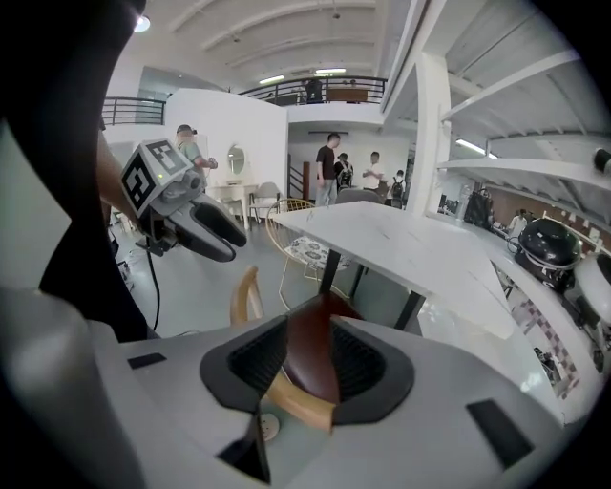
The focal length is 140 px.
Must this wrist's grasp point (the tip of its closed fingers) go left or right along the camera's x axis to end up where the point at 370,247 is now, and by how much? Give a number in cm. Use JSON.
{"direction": "right", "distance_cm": 16.3}

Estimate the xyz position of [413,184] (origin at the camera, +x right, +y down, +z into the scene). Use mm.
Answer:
(1014, -562, 1117)

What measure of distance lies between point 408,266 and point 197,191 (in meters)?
0.399

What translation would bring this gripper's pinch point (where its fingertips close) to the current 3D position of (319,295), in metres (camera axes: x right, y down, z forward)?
(0.072, 0.199, 0.578)

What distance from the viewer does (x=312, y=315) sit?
1.863ft

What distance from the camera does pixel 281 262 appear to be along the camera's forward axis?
1.554 metres

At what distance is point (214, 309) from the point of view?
939 millimetres

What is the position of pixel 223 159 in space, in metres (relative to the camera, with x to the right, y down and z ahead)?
(-1.609, -1.670, 2.353)

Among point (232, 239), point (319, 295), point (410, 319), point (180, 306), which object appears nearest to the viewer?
point (232, 239)

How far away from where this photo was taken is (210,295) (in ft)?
3.474

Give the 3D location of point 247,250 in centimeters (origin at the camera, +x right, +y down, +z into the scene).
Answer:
(-74.1, 8.1, 175.1)

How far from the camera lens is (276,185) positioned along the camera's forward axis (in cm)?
243.5

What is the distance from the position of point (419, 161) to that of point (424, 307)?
1265mm

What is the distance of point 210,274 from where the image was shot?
1.293 metres

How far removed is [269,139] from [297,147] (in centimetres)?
205.1

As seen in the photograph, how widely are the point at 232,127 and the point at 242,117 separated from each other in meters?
0.272

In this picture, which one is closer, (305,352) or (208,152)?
(305,352)

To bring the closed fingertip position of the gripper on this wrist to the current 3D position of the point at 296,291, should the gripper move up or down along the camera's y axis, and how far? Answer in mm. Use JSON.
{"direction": "down", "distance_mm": 346}

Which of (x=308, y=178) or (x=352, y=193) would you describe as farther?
(x=308, y=178)

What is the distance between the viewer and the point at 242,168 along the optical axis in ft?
7.842

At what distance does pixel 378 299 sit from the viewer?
1.088 metres

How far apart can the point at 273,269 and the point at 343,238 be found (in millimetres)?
1171

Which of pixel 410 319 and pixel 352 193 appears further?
pixel 352 193

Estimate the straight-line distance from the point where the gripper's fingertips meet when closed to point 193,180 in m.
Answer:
0.212

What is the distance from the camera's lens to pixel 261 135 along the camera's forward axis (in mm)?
2085

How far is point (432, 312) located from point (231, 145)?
370.1 cm

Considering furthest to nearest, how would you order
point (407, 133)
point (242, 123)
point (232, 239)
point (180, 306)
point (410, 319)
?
point (407, 133), point (242, 123), point (180, 306), point (410, 319), point (232, 239)
